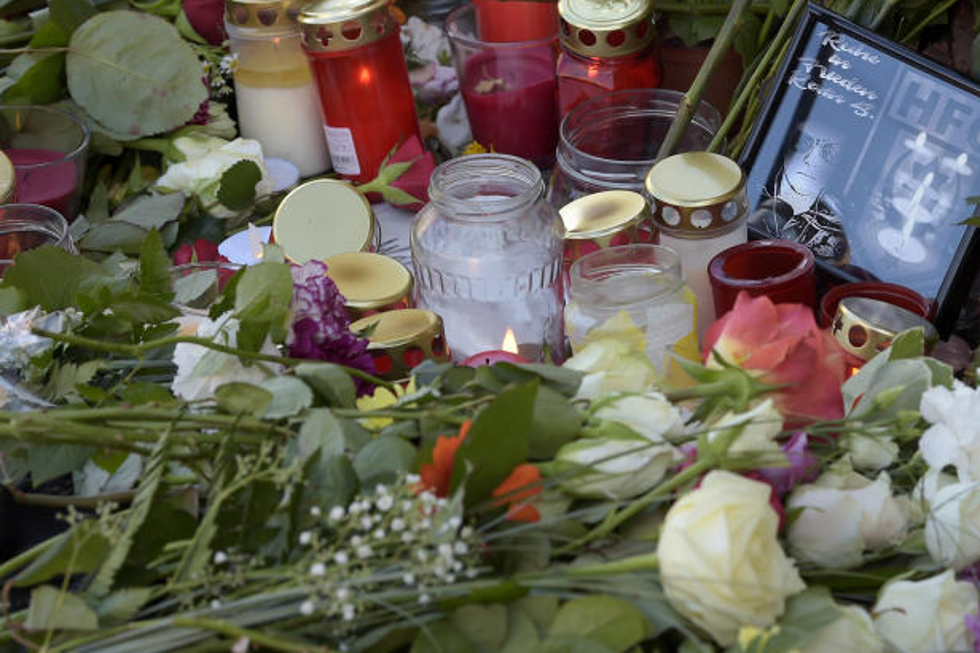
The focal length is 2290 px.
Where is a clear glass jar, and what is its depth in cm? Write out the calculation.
Pixel: (491, 257)
Endpoints: (470, 156), (528, 359)
Apparent span = √((528 - 470)² + (359 - 156)²) = 211 px
True span ≈ 11.3 cm
Distance from the camera = focal length × true span / apparent span = 2290 × 11.3 / 211 = 122.6 cm
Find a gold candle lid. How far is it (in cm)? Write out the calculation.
Pixel: (874, 325)
Endpoints: (832, 325), (934, 325)
Apparent span = 934 - 832 = 102 px
True span ≈ 5.2 cm
Distance from the camera = focal length × true span / apparent span = 2290 × 5.2 / 102 = 116.7 cm
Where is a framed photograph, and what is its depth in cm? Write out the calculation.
Pixel: (875, 161)
Endpoints: (795, 37), (961, 298)
Apparent span = √((961 - 795)² + (298 - 37)²) = 309 px
True span ≈ 17.6 cm
Distance from the camera = focal length × true span / apparent span = 2290 × 17.6 / 309 = 130.4 cm
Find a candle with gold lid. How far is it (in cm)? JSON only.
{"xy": [276, 69], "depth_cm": 146.5}
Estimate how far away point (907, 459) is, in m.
1.05
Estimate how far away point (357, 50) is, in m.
1.41
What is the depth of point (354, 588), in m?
0.94
